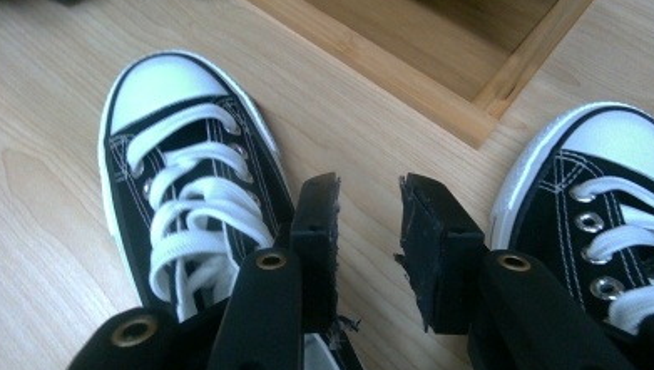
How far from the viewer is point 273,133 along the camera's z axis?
0.228 m

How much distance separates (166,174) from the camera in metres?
0.154

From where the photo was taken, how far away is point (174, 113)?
174 millimetres

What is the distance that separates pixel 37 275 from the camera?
190 mm

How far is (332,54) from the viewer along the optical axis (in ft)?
0.834

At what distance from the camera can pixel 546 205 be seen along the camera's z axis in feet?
0.542

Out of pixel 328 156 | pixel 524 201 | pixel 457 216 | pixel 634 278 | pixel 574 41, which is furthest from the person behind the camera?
pixel 574 41

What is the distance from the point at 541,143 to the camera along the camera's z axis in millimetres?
187

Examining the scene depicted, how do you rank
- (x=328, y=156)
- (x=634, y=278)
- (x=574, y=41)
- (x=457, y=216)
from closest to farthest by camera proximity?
1. (x=457, y=216)
2. (x=634, y=278)
3. (x=328, y=156)
4. (x=574, y=41)

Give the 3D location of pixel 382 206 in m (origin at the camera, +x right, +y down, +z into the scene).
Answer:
(0.032, 0.012, 0.207)

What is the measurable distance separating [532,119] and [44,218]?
0.299 meters

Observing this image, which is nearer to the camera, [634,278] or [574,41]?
[634,278]

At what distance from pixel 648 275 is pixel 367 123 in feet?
0.509

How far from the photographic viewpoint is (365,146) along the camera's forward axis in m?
0.224

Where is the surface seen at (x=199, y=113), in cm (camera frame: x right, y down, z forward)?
(-5.9, -3.4, 17.1)

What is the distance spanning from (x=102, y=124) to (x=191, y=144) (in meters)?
0.056

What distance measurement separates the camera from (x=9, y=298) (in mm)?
185

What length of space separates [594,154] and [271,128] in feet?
0.571

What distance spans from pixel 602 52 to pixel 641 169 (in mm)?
142

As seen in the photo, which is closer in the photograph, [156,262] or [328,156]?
[156,262]

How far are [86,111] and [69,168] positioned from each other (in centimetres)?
4.1

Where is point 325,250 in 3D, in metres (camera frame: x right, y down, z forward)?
(0.000, 0.014, 0.078)

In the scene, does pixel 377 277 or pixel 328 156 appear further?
pixel 328 156
